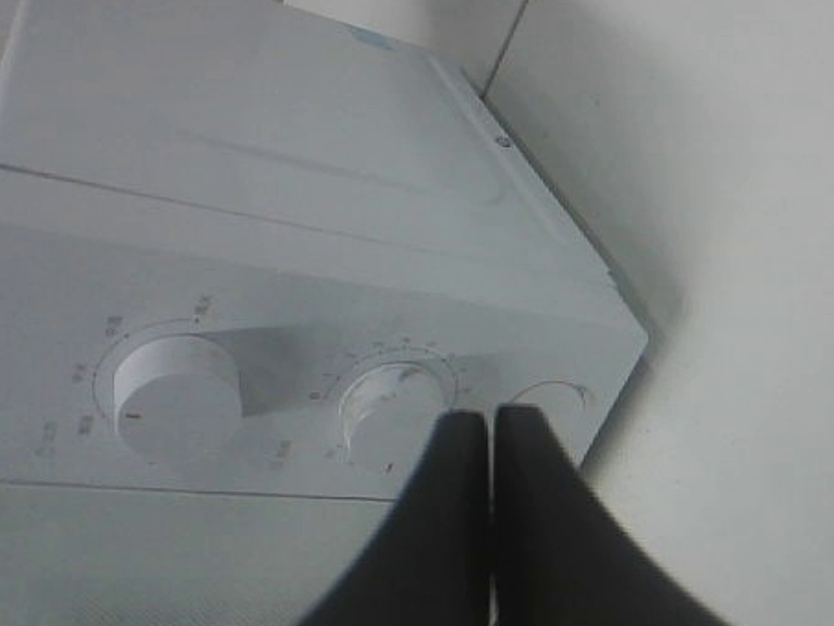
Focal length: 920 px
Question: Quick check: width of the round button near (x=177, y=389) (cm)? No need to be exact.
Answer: Somewhere near 4 cm.

